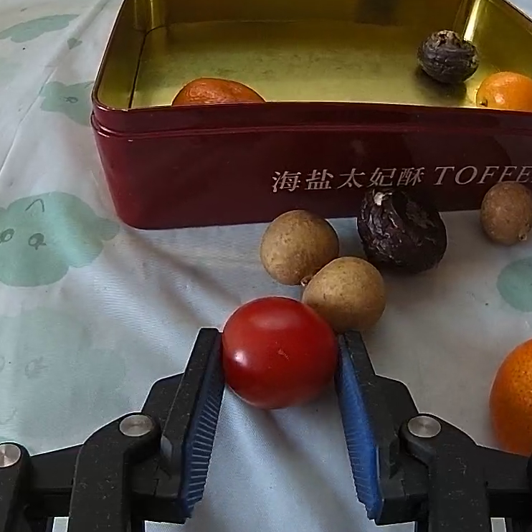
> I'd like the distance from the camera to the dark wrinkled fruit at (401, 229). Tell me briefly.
Depth: 5.4 inches.
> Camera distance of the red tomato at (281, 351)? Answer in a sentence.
I'd say 4.1 inches.
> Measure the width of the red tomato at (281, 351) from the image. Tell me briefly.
1.2 inches wide.
